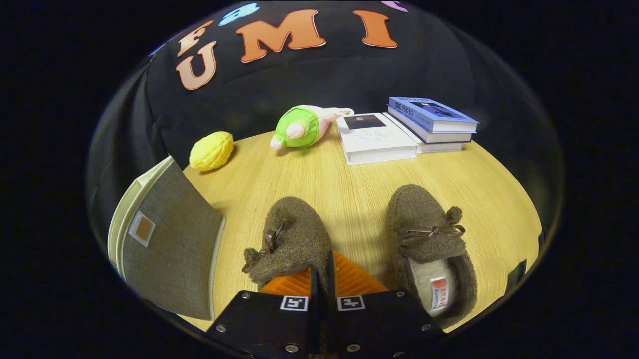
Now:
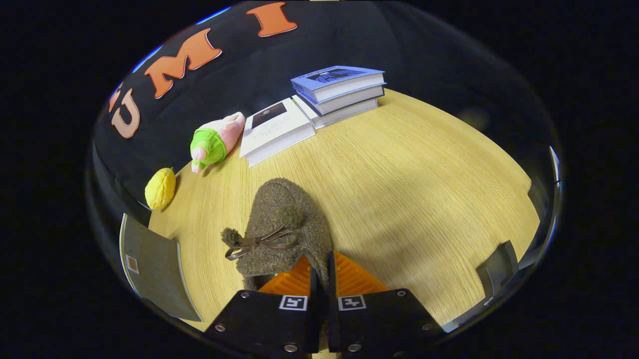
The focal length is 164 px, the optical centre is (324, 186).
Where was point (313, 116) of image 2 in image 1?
[417, 141]
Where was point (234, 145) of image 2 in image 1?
[322, 137]
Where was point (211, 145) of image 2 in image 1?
[309, 128]
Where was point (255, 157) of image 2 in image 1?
[359, 158]
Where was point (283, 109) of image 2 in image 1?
[381, 123]
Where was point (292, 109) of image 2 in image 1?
[393, 126]
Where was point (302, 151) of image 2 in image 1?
[407, 168]
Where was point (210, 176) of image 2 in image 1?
[289, 158]
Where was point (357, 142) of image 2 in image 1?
[452, 175]
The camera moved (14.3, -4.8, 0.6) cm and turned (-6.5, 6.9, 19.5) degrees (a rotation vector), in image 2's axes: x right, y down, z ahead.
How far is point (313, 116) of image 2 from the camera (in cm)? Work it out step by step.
In image 1: (417, 141)
Lens distortion: too large to triangulate
Depth ≈ 30.9 cm
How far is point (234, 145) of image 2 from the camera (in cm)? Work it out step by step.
In image 1: (322, 137)
Lens distortion: too large to triangulate
Depth ≈ 40.7 cm
